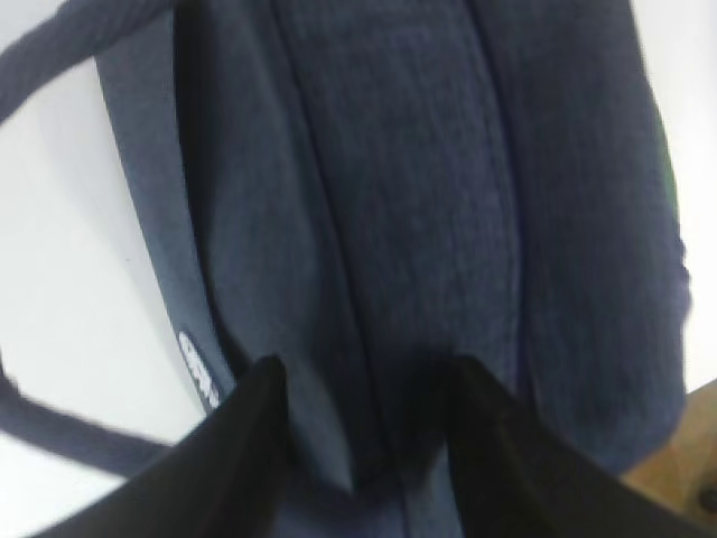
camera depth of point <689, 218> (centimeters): 47
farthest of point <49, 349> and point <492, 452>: point <49, 349>
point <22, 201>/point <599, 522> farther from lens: point <22, 201>
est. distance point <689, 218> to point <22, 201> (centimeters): 48
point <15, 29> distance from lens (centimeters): 27
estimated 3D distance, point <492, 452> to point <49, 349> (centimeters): 26
